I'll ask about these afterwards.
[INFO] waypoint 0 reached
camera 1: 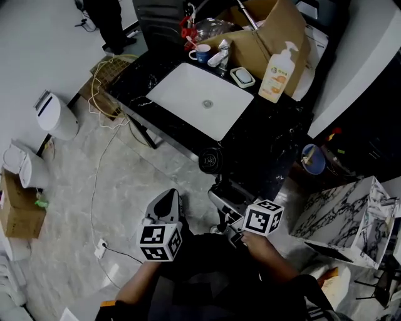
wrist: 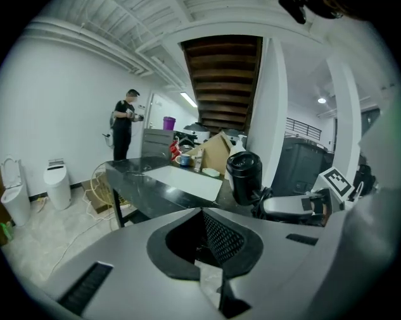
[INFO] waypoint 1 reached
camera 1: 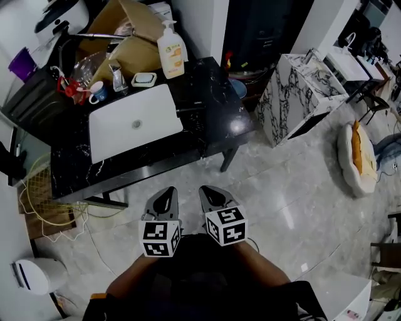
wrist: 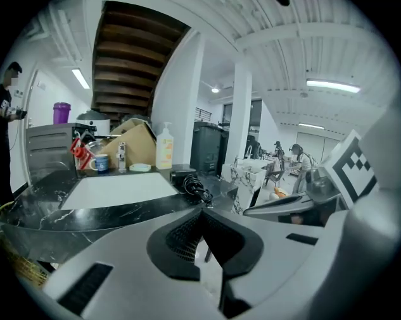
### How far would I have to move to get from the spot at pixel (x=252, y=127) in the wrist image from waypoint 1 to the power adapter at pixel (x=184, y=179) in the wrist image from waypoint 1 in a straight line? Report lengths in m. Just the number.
5.28

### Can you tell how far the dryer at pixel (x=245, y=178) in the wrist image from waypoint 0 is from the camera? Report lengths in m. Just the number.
0.16

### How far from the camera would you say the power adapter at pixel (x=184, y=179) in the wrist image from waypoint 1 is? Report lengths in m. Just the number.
0.41

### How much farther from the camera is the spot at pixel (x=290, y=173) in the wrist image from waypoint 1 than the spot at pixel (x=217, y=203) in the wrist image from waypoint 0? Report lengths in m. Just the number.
3.12

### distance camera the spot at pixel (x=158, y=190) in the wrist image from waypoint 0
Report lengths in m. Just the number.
0.35

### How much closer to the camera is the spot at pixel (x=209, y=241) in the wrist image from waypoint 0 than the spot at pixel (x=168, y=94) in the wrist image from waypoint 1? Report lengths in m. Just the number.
1.38

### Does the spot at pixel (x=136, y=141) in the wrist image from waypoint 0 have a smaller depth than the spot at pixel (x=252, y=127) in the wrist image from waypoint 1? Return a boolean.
True

